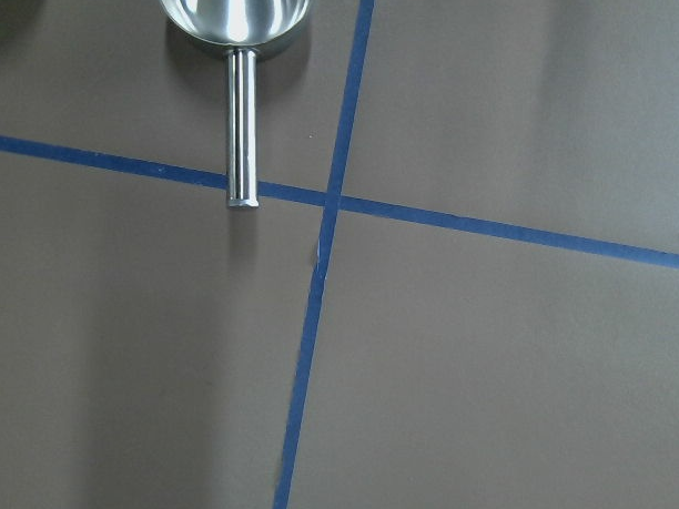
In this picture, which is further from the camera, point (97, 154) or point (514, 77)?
point (514, 77)

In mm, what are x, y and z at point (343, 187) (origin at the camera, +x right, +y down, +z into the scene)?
(3, -46, 355)

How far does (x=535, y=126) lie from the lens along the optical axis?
364 mm

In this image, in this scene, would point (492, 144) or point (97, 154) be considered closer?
point (97, 154)

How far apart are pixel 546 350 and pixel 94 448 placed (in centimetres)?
32.1

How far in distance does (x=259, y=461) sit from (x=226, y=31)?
0.942ft

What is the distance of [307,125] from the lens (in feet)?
1.152

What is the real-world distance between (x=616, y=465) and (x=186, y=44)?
42.6 centimetres

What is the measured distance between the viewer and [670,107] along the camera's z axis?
37.2 cm

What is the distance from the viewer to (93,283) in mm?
342

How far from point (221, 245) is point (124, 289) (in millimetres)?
71

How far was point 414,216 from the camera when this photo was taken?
1.178ft

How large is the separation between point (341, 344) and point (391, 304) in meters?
0.045

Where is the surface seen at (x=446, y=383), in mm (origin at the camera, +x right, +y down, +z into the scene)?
(76, 91, 364)

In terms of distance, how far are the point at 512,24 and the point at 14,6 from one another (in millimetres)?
336

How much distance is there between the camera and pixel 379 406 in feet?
1.183

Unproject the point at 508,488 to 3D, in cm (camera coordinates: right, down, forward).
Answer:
(12.2, 16.8, 37.0)

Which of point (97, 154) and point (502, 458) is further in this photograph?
point (502, 458)

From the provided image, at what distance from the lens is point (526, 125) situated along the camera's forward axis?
36.4 cm

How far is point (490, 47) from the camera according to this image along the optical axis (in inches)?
14.19

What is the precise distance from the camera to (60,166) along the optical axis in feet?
1.111
